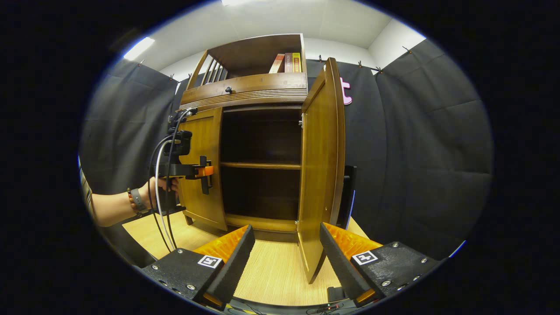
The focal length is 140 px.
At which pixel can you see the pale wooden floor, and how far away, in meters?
[275,267], 0.359 meters

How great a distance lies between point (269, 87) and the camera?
1.457 feet

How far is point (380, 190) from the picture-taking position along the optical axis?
2.844 ft

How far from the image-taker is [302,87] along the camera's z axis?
1.399 feet

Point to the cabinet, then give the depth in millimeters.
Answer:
[258,94], 450 millimeters

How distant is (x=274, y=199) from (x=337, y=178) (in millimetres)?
737

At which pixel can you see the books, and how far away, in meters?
(286,63), 0.573 meters

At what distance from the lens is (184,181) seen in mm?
529

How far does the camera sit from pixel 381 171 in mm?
864

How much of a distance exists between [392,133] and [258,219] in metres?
1.115

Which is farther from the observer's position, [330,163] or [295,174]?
[295,174]

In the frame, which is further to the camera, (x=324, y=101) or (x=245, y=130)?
(x=245, y=130)

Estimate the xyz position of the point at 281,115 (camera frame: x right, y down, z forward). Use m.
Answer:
(-0.002, -0.219, 0.565)

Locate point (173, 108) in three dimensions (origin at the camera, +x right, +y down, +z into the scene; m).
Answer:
(-1.215, -0.671, 1.103)

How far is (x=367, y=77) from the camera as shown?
0.831 meters

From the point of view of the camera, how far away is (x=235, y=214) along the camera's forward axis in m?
0.595

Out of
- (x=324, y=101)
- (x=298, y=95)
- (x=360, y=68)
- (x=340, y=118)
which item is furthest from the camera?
(x=360, y=68)

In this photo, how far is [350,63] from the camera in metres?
0.847

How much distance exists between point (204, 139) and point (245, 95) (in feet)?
0.803

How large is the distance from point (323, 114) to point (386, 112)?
104.4cm
